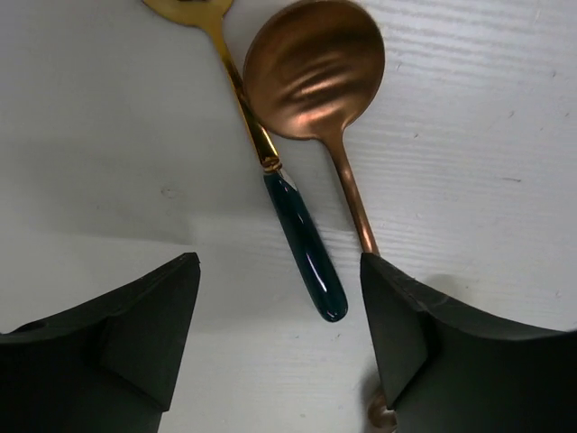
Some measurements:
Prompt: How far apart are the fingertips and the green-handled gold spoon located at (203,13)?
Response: About 0.094 m.

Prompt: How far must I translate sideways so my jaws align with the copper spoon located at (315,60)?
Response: It comes to 0.013 m right.

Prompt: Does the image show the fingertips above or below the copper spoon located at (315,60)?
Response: In the image, the fingertips are below the copper spoon located at (315,60).

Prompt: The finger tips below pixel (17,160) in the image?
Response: Yes.

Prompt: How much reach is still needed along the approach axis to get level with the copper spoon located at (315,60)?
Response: The copper spoon located at (315,60) is 0.020 m ahead.

